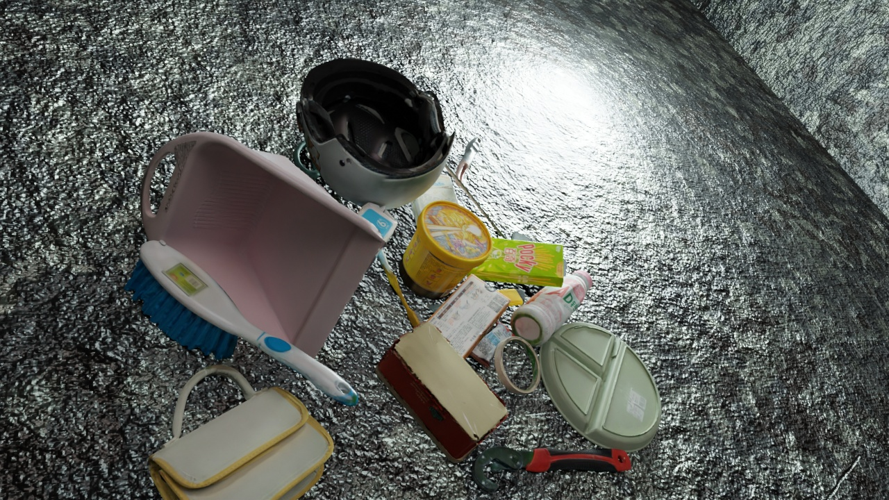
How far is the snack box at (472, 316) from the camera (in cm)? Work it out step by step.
Edges: (501, 293), (452, 346)
True span parallel to the image plane ≈ 10.7 cm
Span in pixels = √((501 - 452)² + (346 - 293)²) = 72 px
Focal length ≈ 640 px
Depth = focal length · true span / span in pixels = 640 · 10.7 / 72 = 95.1 cm
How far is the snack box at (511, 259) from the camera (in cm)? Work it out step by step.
Edges: (470, 270), (563, 279)
True span parallel to the image plane ≈ 15.4 cm
Span in pixels = √((563 - 470)² + (279 - 270)²) = 93 px
Depth = focal length · true span / span in pixels = 640 · 15.4 / 93 = 106.0 cm
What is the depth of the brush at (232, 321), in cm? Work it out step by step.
Edges: (142, 245), (349, 405)
True span parallel to the image plane ≈ 29.8 cm
Span in pixels = √((349 - 142)² + (405 - 245)²) = 262 px
Depth = focal length · true span / span in pixels = 640 · 29.8 / 262 = 72.8 cm
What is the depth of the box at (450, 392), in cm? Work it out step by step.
Edges: (396, 340), (484, 438)
True span parallel to the image plane ≈ 17.2 cm
Span in pixels = √((484 - 396)² + (438 - 340)²) = 132 px
Depth = focal length · true span / span in pixels = 640 · 17.2 / 132 = 83.4 cm
